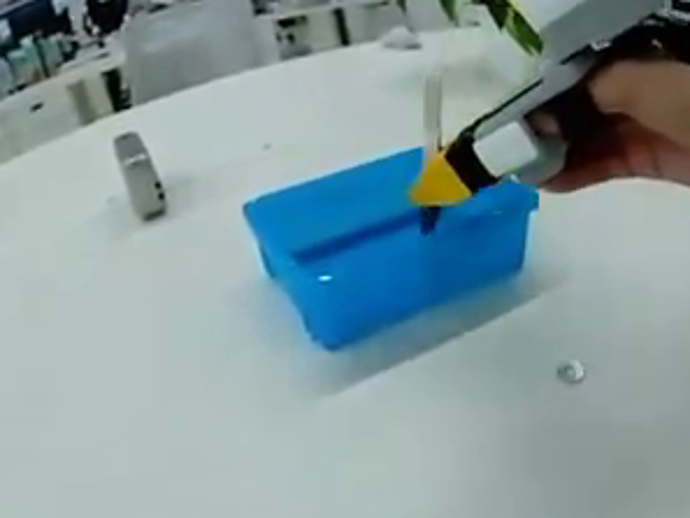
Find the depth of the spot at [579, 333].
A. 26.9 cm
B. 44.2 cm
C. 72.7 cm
A.
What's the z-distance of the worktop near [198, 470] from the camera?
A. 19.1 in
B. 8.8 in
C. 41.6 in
B.
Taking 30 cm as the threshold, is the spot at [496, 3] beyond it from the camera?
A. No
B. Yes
B.
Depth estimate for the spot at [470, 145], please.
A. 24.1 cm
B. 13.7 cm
A.
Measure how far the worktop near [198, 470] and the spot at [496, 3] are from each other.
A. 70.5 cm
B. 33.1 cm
A.
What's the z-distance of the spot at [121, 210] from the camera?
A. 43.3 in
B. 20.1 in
B.
